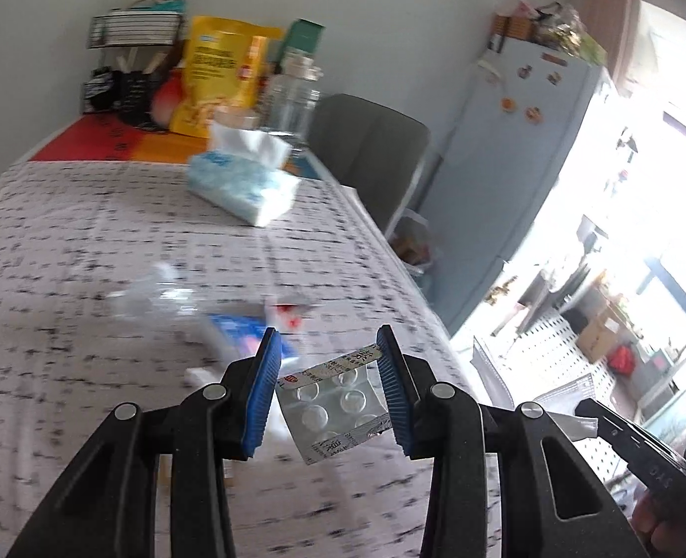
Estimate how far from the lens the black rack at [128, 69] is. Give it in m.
Depth: 0.494m.
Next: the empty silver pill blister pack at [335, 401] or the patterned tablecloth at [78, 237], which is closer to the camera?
The empty silver pill blister pack is closer to the camera.
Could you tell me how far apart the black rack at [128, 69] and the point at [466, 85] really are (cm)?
123.8cm or so.
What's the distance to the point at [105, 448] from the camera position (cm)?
5.0cm from the camera.
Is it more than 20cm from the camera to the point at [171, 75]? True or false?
true
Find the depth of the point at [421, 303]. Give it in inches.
The depth is 15.2in.
